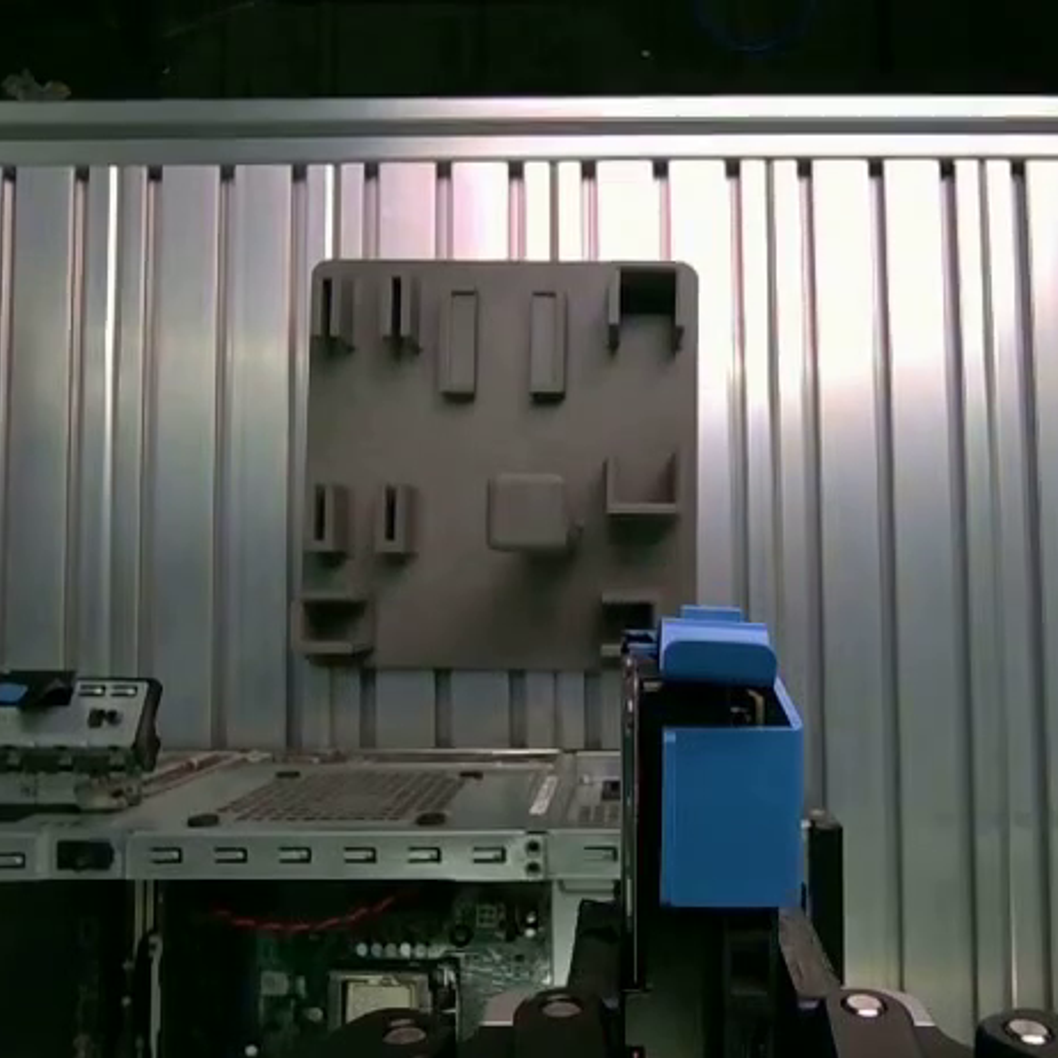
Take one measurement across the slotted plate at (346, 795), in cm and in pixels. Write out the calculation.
Actual span ≈ 8.4 cm
Edges: (241, 796), (452, 796)
Span in the image = 452 − 241 = 211 px
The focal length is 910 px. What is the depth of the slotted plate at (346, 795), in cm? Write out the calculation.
Depth = focal length × actual span ÷ span in the image = 910 × 8.4 ÷ 211 = 36.2 cm
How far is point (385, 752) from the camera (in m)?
0.466
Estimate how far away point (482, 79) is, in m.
1.306
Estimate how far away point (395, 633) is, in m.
0.473
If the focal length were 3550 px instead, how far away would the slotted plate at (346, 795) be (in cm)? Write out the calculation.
Depth = focal length × actual span ÷ span in the image = 3550 × 8.4 ÷ 211 = 141.3 cm
